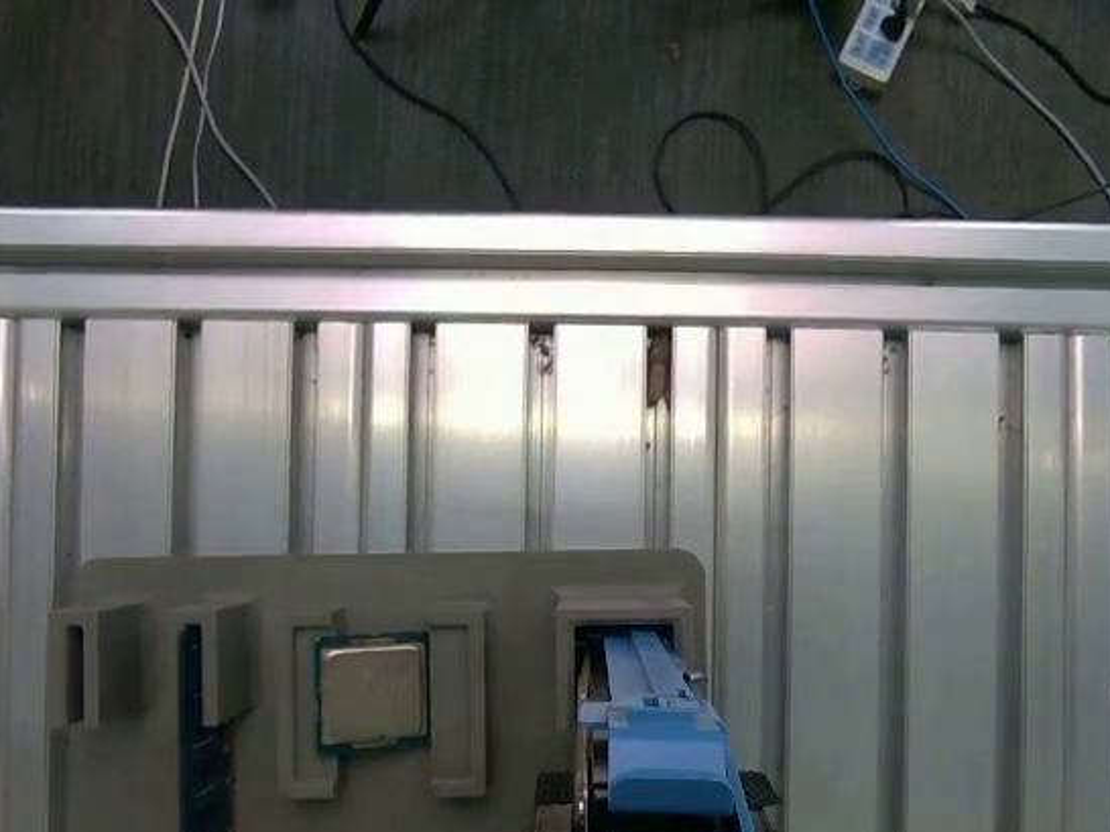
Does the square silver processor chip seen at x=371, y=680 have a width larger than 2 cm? yep
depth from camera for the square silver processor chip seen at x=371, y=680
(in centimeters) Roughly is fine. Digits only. 25
